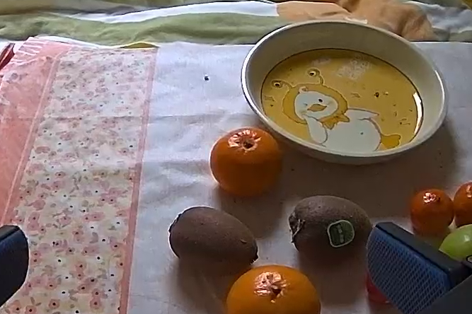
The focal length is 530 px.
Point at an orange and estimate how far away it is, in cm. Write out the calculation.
Position in the image: (274, 303)
Edge pixels: (226, 312), (320, 305)
Apparent size = sqrt((320 - 226)**2 + (312 - 305)**2) = 94 px
Actual size ~ 6.0 cm
Distance = focal length * actual size / apparent size = 530 * 6.0 / 94 = 33.8 cm
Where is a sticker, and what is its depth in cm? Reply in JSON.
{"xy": [340, 233], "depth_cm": 36.2}
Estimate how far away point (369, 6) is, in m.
0.945
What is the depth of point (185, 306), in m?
0.365
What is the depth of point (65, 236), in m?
0.414
